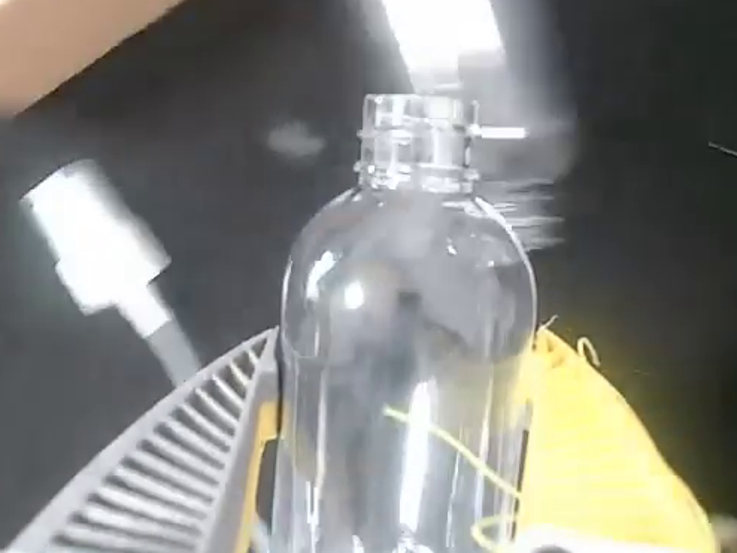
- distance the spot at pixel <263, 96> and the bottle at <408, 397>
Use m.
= 0.143
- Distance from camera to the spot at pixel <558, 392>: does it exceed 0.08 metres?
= yes
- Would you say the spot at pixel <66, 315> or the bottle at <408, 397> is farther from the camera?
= spot at pixel <66, 315>
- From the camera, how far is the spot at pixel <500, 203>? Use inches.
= 8.0
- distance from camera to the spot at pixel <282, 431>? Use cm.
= 11.9
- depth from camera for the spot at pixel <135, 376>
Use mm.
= 244
